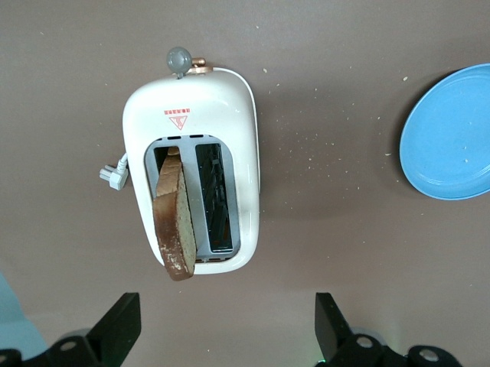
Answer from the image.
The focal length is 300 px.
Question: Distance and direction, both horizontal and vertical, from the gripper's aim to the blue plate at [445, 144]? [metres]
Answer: right 0.308, then up 0.101

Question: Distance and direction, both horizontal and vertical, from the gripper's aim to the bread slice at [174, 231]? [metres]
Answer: left 0.051, then up 0.017

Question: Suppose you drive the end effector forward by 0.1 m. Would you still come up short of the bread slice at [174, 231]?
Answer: no

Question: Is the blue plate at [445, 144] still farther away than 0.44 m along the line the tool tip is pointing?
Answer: no

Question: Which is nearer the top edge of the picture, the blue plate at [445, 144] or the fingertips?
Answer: the blue plate at [445, 144]

